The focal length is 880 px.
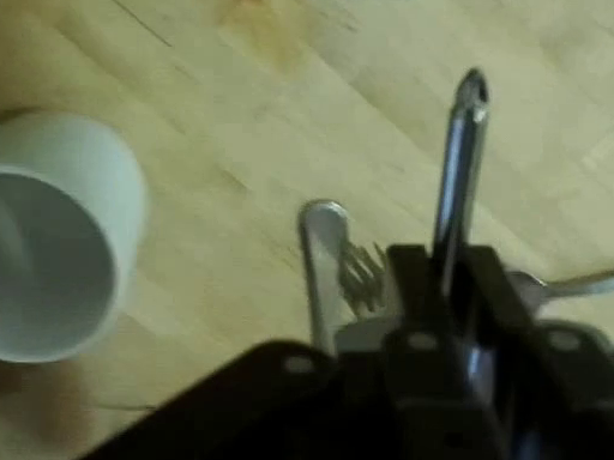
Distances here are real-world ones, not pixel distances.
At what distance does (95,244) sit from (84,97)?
0.068 metres

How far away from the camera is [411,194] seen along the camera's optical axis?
422mm

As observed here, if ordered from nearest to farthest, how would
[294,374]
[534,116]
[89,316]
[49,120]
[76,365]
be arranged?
1. [294,374]
2. [89,316]
3. [49,120]
4. [534,116]
5. [76,365]

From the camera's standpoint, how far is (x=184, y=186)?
419mm

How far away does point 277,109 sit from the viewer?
40.3cm

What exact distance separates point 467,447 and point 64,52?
0.336m

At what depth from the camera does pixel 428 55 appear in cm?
39.4

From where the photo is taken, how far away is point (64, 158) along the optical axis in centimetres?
33.1

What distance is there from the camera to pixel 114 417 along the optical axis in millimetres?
473

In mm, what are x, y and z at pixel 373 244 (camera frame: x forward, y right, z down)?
(432, 32, 7)

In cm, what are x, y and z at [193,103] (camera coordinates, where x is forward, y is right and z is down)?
(40.2, -5.2, -5.8)

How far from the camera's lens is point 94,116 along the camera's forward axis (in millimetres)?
403

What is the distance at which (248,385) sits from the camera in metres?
0.115

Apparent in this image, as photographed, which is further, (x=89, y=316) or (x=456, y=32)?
(x=456, y=32)

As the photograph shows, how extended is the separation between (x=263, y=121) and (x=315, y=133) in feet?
0.083

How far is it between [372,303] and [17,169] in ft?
0.650

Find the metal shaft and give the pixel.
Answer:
(463, 162)

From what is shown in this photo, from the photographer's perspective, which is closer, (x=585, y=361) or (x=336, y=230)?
(x=585, y=361)
